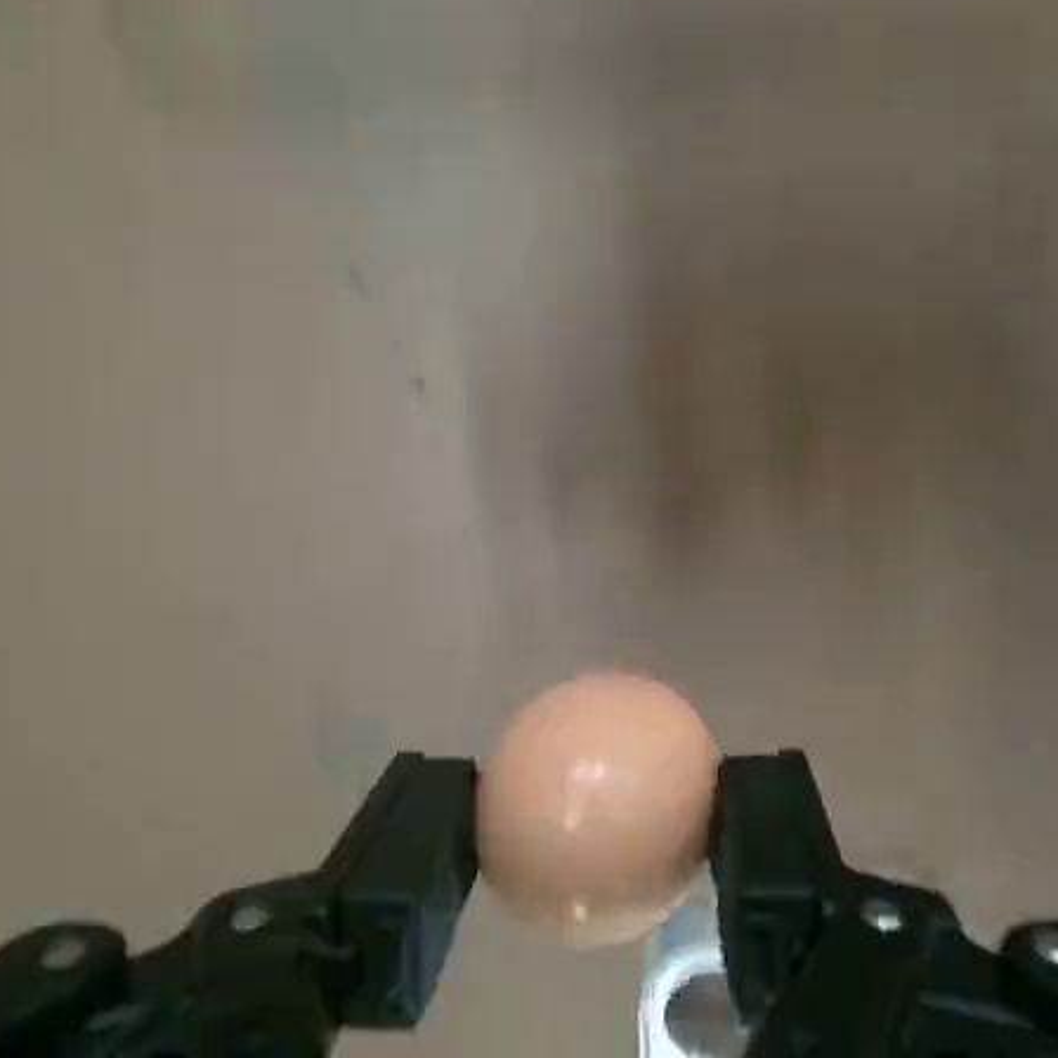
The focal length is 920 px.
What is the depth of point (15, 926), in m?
0.305
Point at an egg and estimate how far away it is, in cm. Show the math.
Pixel: (596, 780)
Edges: (572, 945), (614, 675)
Size in the image = sqrt((614 - 572)^2 + (945 - 675)^2) = 273 px
Physical size: about 3.8 cm
Distance from the camera = focal length * physical size / size in the image = 920 * 3.8 / 273 = 12.8 cm
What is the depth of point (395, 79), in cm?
24.5
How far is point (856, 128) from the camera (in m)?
0.251
